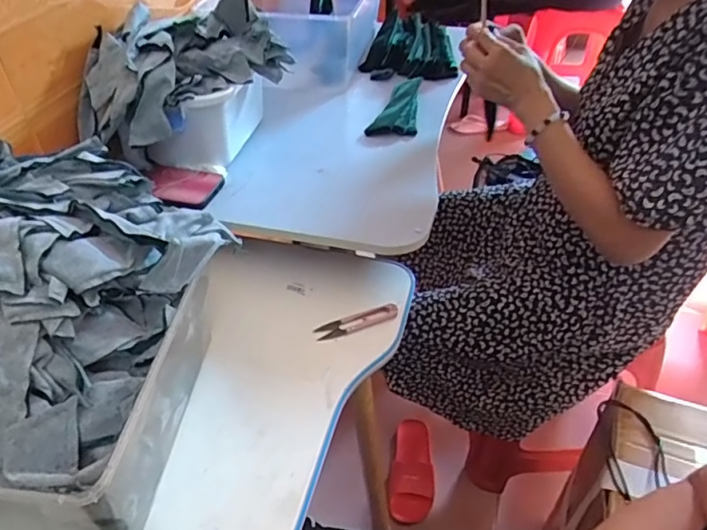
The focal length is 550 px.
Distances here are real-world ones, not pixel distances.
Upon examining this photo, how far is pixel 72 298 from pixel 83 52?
0.477 meters

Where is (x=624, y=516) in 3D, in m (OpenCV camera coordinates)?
(0.204, 0.190, 0.427)

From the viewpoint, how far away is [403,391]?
1.012 m

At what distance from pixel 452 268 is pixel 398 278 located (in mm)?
458

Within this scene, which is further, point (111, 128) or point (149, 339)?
point (111, 128)

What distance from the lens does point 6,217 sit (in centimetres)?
45.1

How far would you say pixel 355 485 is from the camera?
112.2 centimetres

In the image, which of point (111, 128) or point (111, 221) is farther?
point (111, 128)

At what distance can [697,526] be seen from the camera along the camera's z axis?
0.407 m

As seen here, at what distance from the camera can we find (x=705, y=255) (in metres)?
0.861

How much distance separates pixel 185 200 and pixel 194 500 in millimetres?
385

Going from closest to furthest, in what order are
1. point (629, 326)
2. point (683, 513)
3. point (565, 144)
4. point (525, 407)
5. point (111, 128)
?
point (683, 513), point (111, 128), point (565, 144), point (629, 326), point (525, 407)

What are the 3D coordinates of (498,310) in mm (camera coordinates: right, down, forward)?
(231, 73, 896)

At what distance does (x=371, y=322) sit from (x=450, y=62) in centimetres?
76.4

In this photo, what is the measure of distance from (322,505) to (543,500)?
47.0 cm

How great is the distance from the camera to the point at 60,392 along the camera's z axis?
42.0 cm

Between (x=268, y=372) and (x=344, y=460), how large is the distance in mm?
587

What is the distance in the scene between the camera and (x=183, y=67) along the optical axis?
736 mm

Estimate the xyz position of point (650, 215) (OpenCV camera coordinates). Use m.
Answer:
(0.354, -0.060, 0.677)

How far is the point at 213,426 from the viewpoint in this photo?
0.544 meters

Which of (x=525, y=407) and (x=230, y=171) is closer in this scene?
(x=230, y=171)

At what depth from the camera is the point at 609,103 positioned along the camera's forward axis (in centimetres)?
79.6

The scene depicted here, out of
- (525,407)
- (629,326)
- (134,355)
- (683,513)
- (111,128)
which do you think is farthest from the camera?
(525,407)
